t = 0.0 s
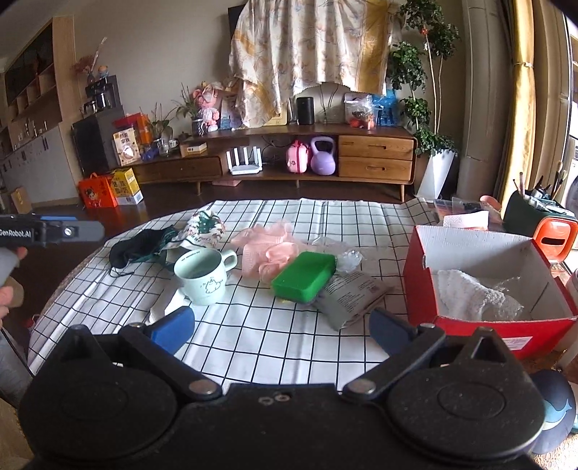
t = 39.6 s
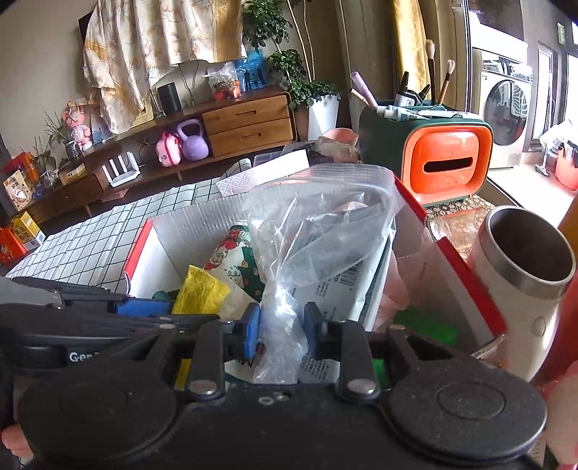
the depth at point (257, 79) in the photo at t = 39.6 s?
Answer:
Roughly 155.9 cm.
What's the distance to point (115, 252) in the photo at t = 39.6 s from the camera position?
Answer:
Roughly 43.2 cm.
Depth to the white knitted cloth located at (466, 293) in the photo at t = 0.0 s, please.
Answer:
Roughly 33.3 cm.
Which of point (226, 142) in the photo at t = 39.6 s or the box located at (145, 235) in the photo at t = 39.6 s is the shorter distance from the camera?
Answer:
The box located at (145, 235) in the photo at t = 39.6 s.
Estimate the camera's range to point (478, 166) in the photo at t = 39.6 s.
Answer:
Roughly 33.5 cm.
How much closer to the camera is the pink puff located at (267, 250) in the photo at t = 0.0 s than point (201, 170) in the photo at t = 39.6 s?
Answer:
131.4 cm.
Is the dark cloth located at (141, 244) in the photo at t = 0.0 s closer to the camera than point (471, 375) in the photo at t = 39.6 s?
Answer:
Nope.
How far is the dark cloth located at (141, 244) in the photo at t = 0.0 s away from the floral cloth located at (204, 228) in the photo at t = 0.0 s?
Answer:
Roughly 16.4 cm.
